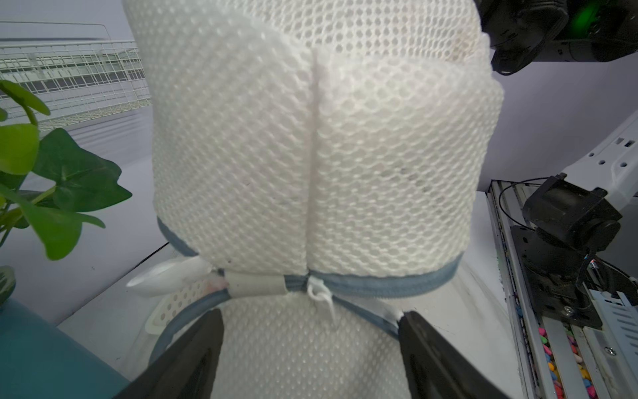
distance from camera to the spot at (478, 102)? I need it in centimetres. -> 7.4 centimetres.
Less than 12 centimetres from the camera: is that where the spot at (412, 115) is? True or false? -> True.
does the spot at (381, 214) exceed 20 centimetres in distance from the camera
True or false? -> False.
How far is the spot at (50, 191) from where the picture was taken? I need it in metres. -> The camera is 0.154 metres from the spot at (50, 191).
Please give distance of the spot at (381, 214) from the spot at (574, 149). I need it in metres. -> Looks like 0.768 metres.
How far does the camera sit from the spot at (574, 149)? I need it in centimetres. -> It's 53.8 centimetres away.
